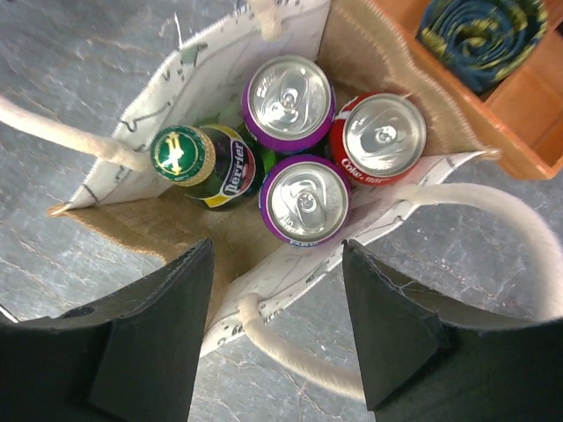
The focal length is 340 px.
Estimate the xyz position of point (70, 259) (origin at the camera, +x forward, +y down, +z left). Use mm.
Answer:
(339, 47, 210)

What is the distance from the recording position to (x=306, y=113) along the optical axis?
220mm

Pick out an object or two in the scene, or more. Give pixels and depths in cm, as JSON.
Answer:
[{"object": "rolled dark fabric", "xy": [479, 32], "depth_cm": 29.7}]

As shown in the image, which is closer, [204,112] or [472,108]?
[204,112]

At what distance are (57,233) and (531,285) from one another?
0.483 meters

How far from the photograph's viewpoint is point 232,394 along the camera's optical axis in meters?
0.351

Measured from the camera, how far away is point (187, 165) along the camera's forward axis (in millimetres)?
149

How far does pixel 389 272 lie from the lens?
0.106 metres

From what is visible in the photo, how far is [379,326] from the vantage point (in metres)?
0.096

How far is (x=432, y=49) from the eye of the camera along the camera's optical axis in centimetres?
27.0

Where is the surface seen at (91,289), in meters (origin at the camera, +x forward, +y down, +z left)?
(0.341, 0.078, 0.190)

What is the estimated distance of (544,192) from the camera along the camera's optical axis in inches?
13.50

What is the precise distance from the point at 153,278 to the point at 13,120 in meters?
0.118

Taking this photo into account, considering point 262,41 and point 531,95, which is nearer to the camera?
point 262,41

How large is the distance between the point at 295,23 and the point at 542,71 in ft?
0.878

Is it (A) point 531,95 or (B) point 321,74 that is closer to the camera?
(B) point 321,74

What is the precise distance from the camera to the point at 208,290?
0.139m

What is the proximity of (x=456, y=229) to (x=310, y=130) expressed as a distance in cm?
21.2
